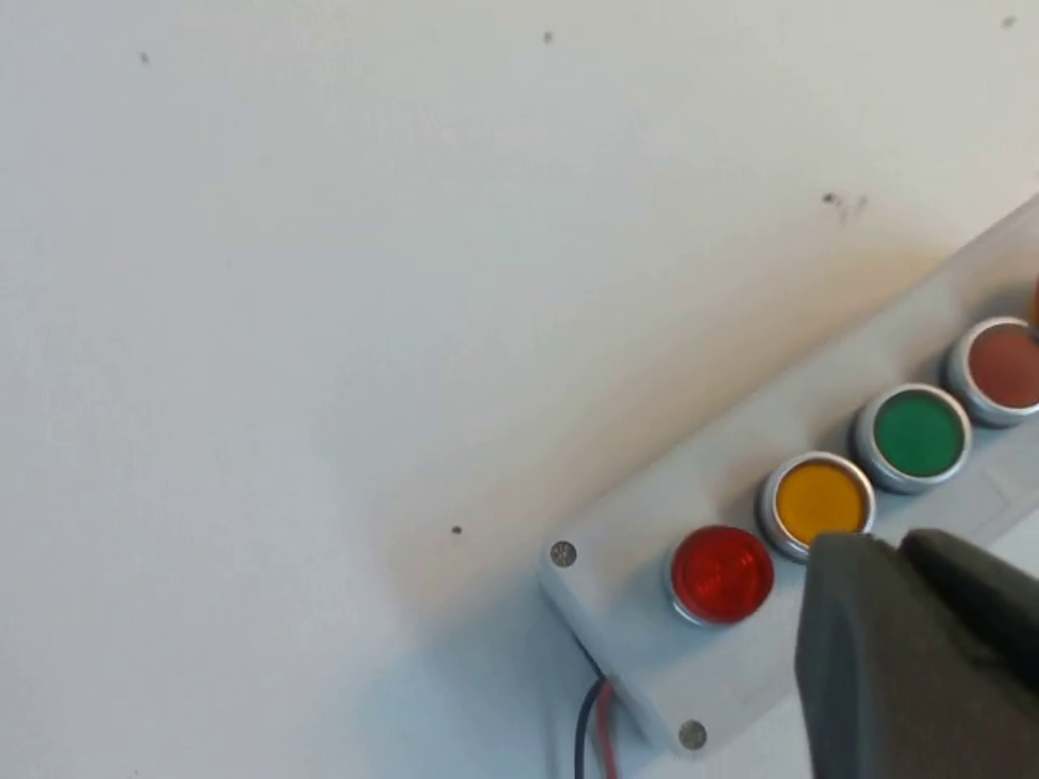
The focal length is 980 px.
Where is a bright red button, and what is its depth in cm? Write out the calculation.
Location: (723, 572)
Edge pixels: (669, 576), (773, 576)
Apparent size = 773 - 669 = 104 px
Actual size: about 2.6 cm
Depth = focal length * actual size / apparent size = 980 * 2.6 / 104 = 24.5 cm
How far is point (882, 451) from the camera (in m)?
0.260
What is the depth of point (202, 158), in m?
0.377
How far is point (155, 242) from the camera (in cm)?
37.0
